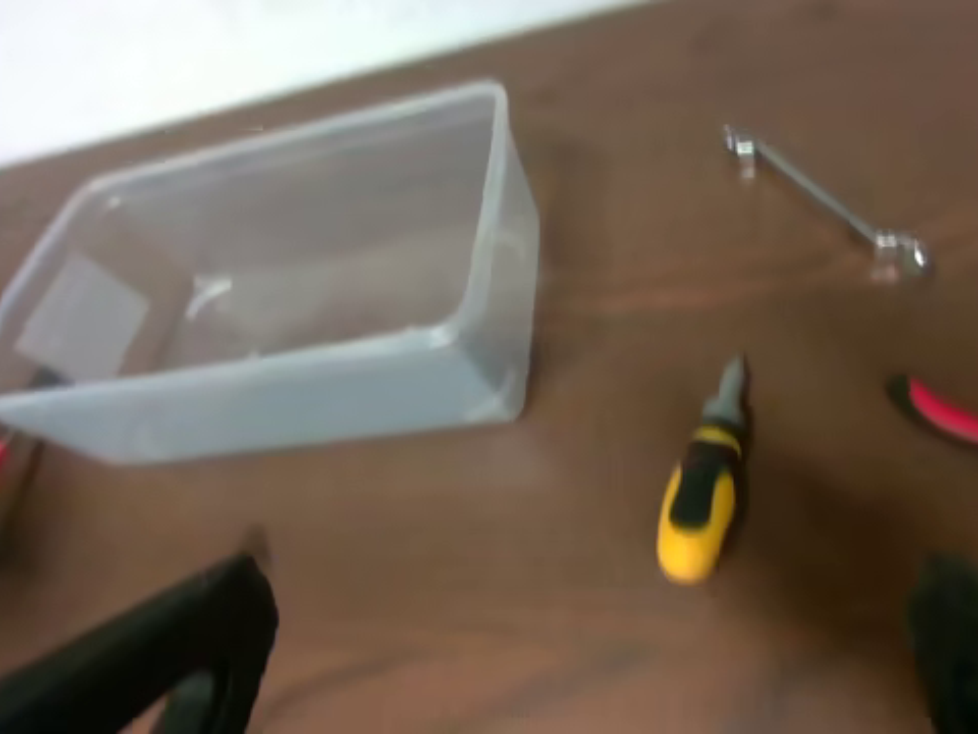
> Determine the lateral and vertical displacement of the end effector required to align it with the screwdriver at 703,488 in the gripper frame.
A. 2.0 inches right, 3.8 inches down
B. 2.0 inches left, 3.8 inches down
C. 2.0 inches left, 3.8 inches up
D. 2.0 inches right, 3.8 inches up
A. 2.0 inches right, 3.8 inches down
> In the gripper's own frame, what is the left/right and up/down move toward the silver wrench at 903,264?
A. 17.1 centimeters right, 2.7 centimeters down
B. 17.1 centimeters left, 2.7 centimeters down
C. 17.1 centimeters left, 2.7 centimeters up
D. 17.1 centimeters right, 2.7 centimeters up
A. 17.1 centimeters right, 2.7 centimeters down
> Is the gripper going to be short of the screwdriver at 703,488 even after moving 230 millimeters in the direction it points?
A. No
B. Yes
A. No
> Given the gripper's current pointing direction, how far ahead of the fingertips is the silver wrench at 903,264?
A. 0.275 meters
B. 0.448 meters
A. 0.275 meters
